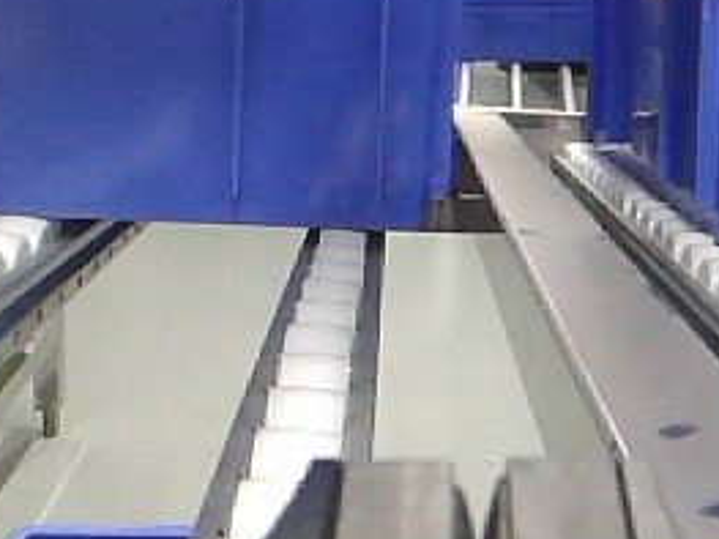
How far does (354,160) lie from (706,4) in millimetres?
179

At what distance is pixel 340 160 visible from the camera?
621mm

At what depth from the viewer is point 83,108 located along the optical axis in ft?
2.015

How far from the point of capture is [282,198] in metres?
0.626

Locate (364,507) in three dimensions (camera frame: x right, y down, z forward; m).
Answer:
(0.000, 0.017, 0.099)

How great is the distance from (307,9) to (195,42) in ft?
0.172

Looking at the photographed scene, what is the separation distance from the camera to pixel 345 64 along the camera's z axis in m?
0.609

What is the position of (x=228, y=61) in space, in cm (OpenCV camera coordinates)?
(-5.9, -9.4, 60.9)

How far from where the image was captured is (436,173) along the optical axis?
0.631 m

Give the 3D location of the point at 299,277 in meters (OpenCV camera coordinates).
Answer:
(-0.027, 0.004, 0.621)

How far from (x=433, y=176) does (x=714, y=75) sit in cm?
13.9

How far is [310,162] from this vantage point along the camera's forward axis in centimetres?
62.2

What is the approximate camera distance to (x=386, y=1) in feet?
1.964

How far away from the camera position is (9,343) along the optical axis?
0.554 metres

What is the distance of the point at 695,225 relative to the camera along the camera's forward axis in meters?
0.632
